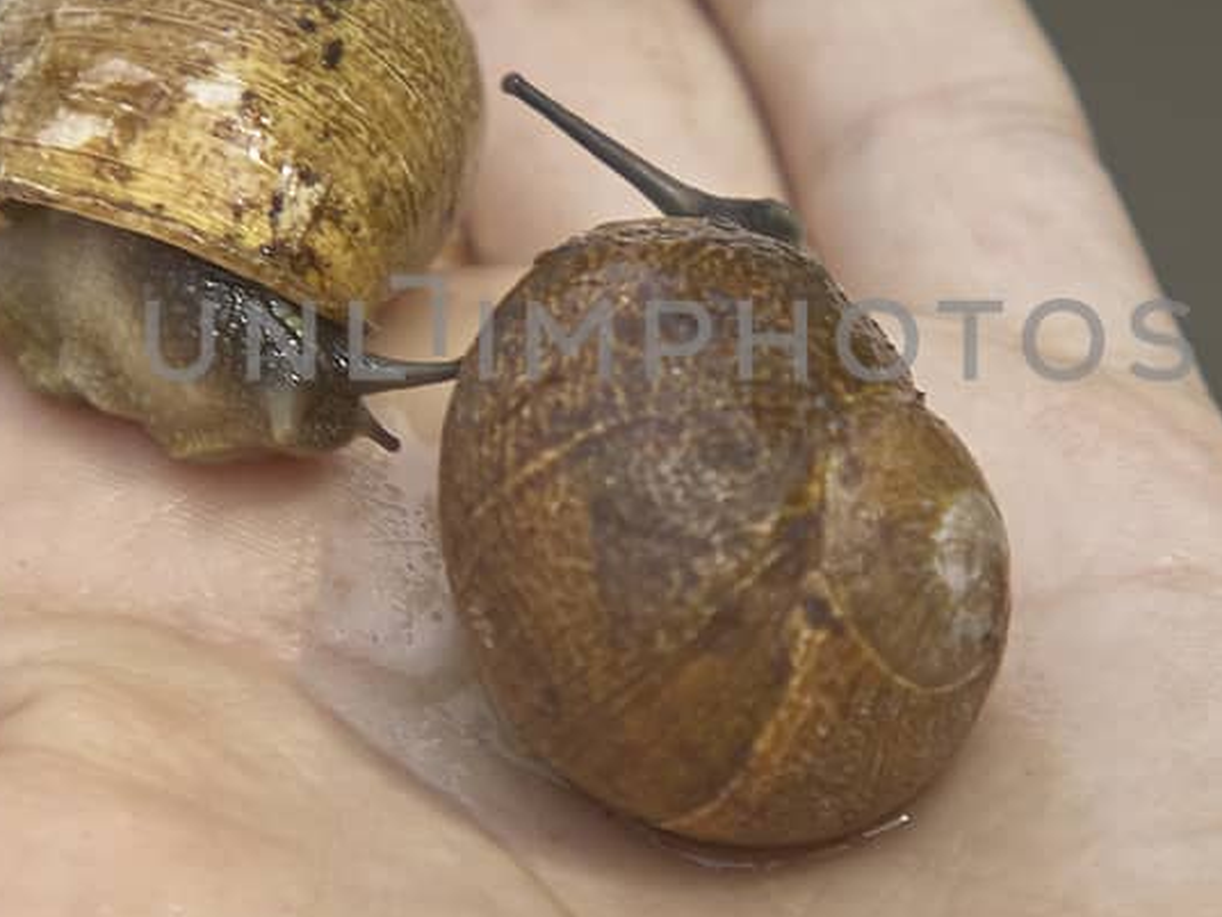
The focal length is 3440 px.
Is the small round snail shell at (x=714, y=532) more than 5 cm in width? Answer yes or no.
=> No.
